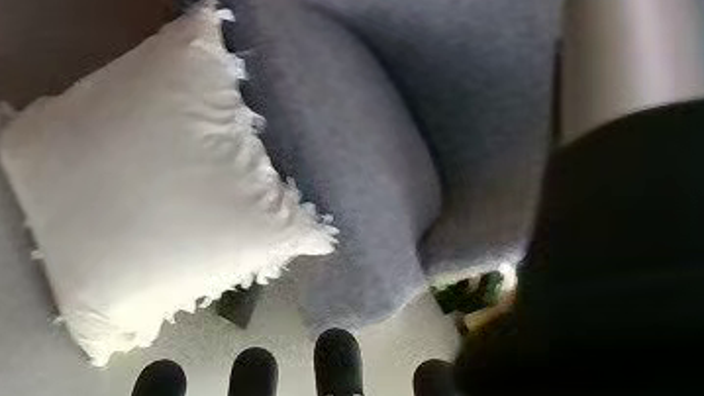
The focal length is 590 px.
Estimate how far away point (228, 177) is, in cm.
74.1
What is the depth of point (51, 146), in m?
0.782
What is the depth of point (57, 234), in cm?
77.2
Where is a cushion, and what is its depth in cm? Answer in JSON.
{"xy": [155, 200], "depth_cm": 73.4}
